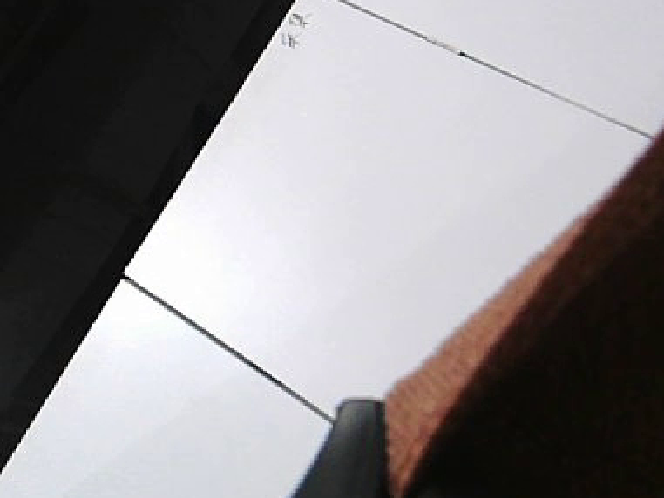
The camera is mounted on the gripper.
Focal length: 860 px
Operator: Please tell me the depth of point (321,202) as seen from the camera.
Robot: ~0.87 metres
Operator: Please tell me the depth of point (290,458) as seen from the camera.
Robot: ~0.80 metres
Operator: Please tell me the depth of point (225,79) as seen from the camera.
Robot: ~2.86 metres
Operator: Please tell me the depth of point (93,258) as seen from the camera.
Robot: ~2.80 metres
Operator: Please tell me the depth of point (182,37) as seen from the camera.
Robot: ~2.82 metres
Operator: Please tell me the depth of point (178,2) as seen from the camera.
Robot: ~2.82 metres
